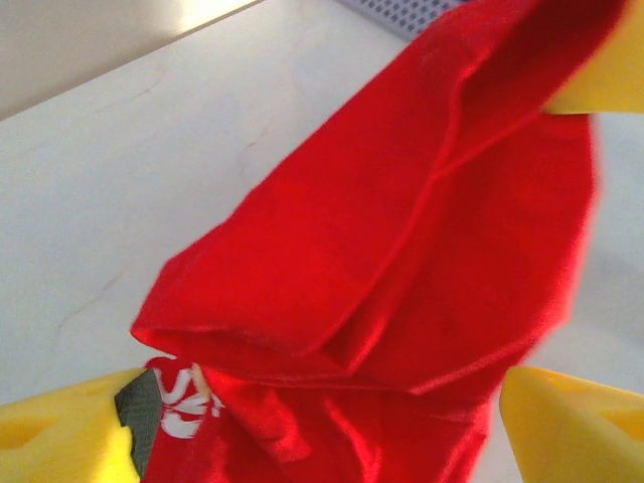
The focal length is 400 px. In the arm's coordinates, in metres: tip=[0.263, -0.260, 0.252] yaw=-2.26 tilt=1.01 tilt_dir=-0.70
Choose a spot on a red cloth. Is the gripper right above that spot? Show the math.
Red cloth: at (349, 277)
Where the gripper would land: (327, 444)
Offset right in the picture ≈ 0.006 m
Offset up in the picture ≈ 0.028 m
Picture right, in the arm's axes = (cos(yaw), sin(yaw)) = (cos(-2.26), sin(-2.26)) = (-0.636, -0.772)
Picture up, in the arm's axes = (-sin(yaw), cos(yaw)) = (0.772, -0.636)
Move = offset right × picture right + offset up × picture up = 0.006 × (-0.636, -0.772) + 0.028 × (0.772, -0.636) = (0.018, -0.022) m
New position = tip + move = (0.263, -0.260) + (0.018, -0.022) = (0.281, -0.282) m
Length of the move = √(0.018² + (-0.022)²) = 0.028 m
Lined up (within 0.02 m)? 0.028 ≥ 0.02, so no
